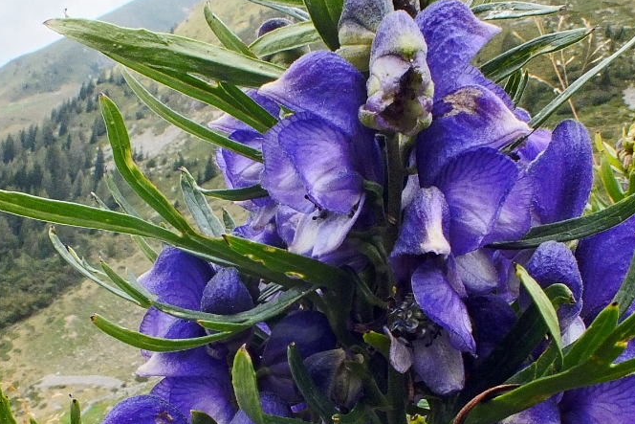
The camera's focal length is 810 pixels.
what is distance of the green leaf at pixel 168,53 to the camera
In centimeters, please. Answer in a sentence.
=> I'd say 15 cm.
